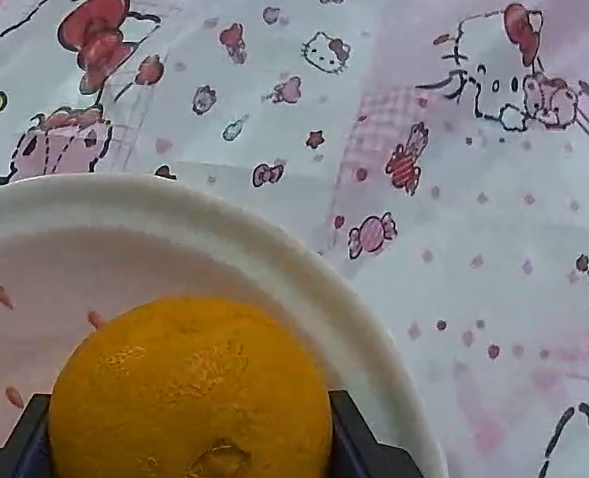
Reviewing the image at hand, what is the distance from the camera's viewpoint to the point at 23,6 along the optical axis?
212 millimetres

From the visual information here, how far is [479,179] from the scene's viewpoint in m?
0.157

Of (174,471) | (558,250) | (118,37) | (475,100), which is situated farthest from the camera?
(118,37)

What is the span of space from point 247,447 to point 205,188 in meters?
0.090

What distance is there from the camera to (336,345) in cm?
12.5

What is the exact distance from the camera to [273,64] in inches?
6.85

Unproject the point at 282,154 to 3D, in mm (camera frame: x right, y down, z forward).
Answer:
(-3, -26, 159)

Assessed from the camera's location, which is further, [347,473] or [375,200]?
[375,200]

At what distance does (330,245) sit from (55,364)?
9.0 cm

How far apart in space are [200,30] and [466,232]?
0.394 ft

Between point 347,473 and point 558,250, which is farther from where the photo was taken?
point 558,250

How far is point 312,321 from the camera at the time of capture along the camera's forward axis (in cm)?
12.8

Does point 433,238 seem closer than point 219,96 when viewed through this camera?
Yes

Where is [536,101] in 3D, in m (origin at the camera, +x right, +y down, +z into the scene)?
(0.090, -0.050, 0.169)

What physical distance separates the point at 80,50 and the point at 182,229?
106mm

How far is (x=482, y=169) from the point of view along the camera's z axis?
158 millimetres

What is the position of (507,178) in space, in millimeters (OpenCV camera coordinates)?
(69, -20, 156)

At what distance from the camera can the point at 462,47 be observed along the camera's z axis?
170 mm

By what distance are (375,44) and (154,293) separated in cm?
11.4

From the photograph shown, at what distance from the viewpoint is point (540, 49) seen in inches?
6.93

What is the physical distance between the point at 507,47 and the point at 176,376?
0.521ft

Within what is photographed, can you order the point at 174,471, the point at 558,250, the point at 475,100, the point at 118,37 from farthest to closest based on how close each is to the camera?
the point at 118,37 → the point at 475,100 → the point at 558,250 → the point at 174,471

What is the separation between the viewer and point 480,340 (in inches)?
5.29
